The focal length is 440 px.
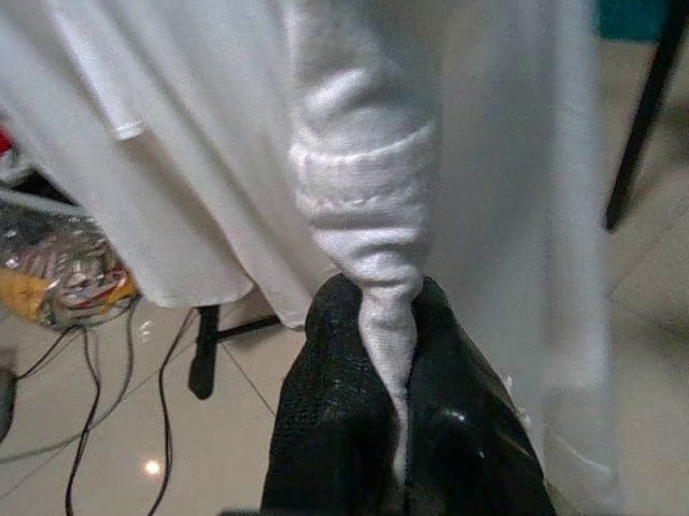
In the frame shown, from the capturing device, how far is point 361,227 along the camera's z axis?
6.1 centimetres

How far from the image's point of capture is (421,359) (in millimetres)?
64

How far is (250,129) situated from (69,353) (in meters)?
0.807

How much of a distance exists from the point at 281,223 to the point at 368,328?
66.0 centimetres

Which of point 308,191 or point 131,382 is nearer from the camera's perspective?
point 308,191

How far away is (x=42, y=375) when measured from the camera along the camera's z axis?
102.7cm

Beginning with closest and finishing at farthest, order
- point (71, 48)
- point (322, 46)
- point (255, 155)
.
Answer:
point (322, 46)
point (71, 48)
point (255, 155)

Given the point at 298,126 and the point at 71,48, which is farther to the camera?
the point at 71,48

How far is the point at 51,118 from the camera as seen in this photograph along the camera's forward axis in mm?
475

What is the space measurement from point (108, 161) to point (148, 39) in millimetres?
151

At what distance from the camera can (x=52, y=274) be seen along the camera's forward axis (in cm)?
102.4

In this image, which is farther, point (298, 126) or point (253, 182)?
point (253, 182)

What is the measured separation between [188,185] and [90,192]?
12.1 centimetres

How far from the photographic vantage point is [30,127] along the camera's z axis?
0.470 meters

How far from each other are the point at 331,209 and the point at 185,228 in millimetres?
603

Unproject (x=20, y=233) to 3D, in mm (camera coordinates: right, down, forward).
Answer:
(-826, -62, 1093)

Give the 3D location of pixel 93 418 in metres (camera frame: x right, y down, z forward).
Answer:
(-0.532, 0.337, 0.905)

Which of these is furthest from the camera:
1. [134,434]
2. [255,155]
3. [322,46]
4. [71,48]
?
[134,434]

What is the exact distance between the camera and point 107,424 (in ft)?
2.911

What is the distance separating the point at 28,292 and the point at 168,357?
1.348 feet

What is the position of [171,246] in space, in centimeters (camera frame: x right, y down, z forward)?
(-24.8, -1.6, 61.3)

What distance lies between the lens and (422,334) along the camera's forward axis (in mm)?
67

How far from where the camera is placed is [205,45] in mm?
515
